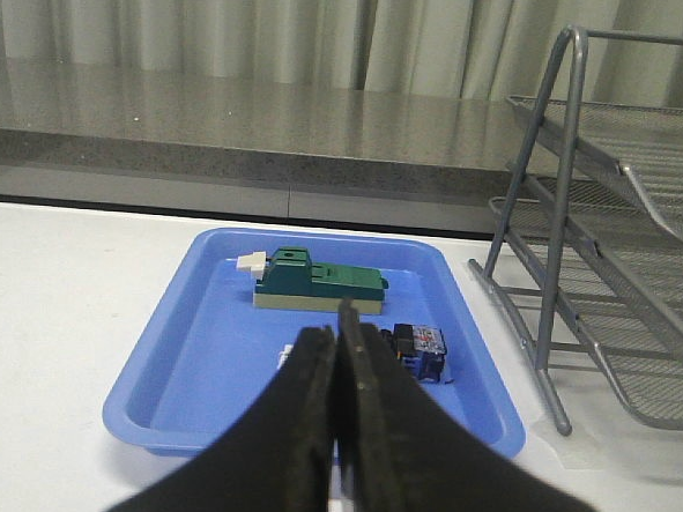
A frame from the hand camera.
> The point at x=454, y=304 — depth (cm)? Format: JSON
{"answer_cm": 51.1}
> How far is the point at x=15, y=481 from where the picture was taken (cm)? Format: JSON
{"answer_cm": 33.3}
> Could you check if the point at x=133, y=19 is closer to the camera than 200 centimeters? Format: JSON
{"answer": true}
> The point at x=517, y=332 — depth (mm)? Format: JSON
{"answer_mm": 538}
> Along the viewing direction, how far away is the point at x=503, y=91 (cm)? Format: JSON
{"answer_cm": 129.9}
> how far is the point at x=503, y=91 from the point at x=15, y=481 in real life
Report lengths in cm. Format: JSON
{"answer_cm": 122.6}
